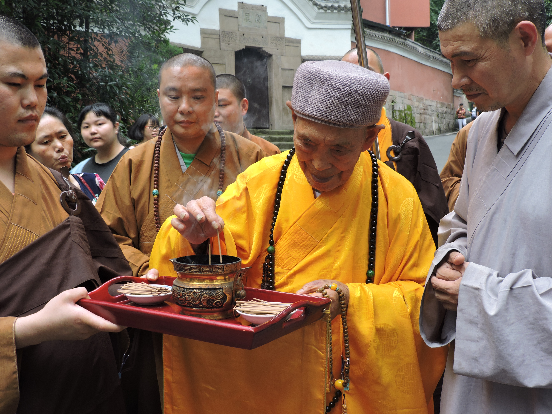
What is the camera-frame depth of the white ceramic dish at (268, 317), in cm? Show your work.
Edge pixels: (236, 312), (301, 312)
Real size across the line of sight ≈ 20.0 cm
Size in pixels = 301 − 236 = 65 px
Focal length ≈ 460 px
Depth = focal length × real size ÷ size in pixels = 460 × 20.0 ÷ 65 = 141.5 cm
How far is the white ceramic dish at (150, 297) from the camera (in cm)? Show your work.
Edge pixels: (129, 299), (171, 286)
Real size across the line of sight ≈ 16.0 cm
Size in pixels = √((171 − 129)² + (299 − 286)²) = 44 px
Depth = focal length × real size ÷ size in pixels = 460 × 16.0 ÷ 44 = 167.3 cm
